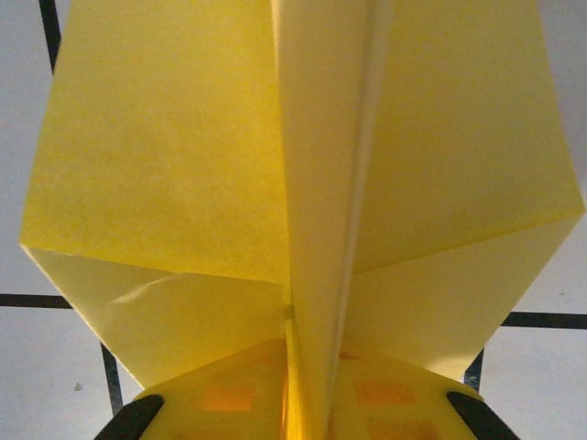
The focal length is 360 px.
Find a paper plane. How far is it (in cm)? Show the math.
Pixel: (183, 165)
Edge pixels: (22, 220), (578, 220)
Apparent span = 578 - 22 = 556 px
True span ≈ 13.6 cm
Depth = focal length · true span / apparent span = 360 · 13.6 / 556 = 8.8 cm
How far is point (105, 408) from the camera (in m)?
0.11
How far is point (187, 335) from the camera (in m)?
0.10
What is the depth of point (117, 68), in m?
0.08
